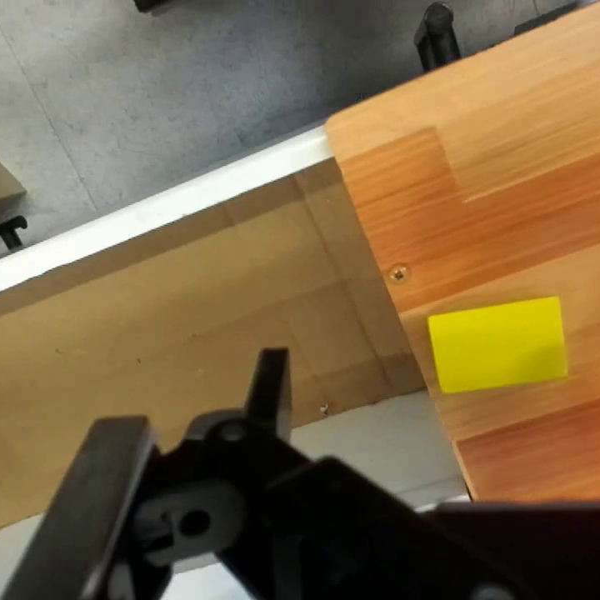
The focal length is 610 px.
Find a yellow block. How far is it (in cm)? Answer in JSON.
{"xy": [497, 343], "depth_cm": 22.5}
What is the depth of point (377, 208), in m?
0.224
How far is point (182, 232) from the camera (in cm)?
32.4
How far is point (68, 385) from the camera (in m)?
0.370
